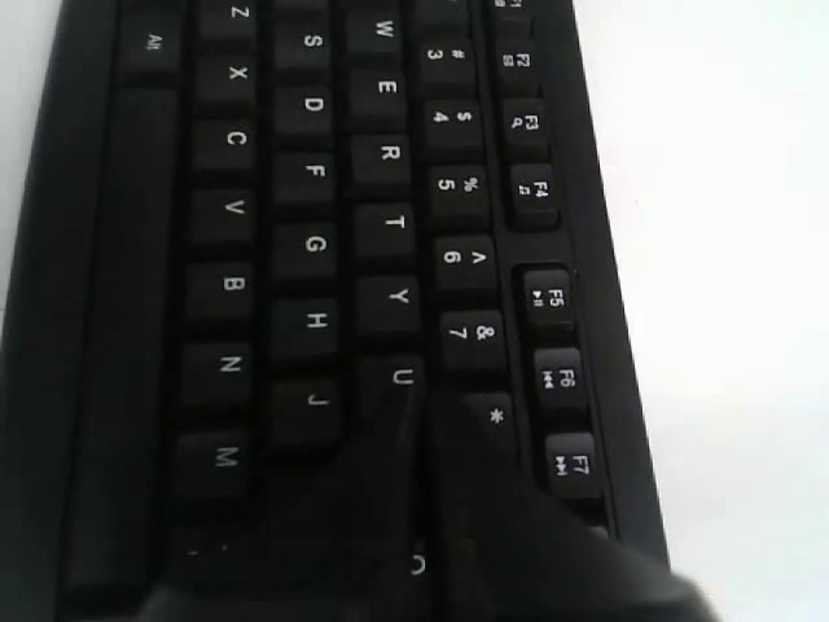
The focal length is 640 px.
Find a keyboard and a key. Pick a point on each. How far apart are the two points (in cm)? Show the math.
Keyboard: at (306, 210), depth: about 15.3 cm
Key: at (473, 344), depth: about 14.4 cm
Offset in the image plane: about 5.0 cm
Depth offset = 15.3 - 14.4 = 0.9 cm
Distance = sqrt(offset in the image plane^2 + depth offset^2) = sqrt(5.0^2 + 0.9^2) = 5.1 cm
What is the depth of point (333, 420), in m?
0.14
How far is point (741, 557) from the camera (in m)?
0.16
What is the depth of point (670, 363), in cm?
17.1
